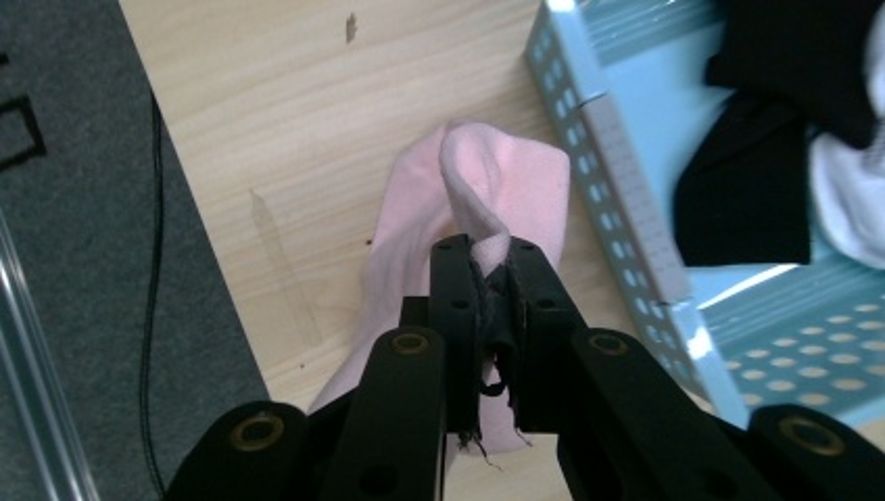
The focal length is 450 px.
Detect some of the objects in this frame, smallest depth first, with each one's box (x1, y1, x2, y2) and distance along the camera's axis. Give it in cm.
- black sock: [705, 0, 883, 148], 22.1 cm
- white sock: [810, 8, 885, 269], 23.5 cm
- black sock: [674, 92, 810, 265], 23.5 cm
- blue plastic basket: [526, 0, 885, 426], 24.5 cm

